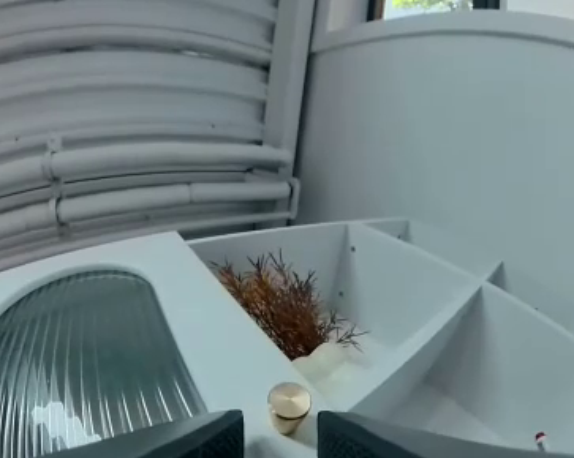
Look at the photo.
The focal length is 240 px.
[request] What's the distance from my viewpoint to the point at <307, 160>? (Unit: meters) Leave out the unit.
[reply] 1.391
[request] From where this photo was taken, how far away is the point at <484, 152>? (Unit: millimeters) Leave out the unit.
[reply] 662
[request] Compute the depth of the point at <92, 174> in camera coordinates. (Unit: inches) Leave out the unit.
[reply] 28.0
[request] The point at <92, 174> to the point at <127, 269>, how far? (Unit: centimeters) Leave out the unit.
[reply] 75.2
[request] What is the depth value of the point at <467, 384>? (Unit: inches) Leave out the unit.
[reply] 13.1
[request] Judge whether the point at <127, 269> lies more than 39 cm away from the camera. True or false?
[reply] False
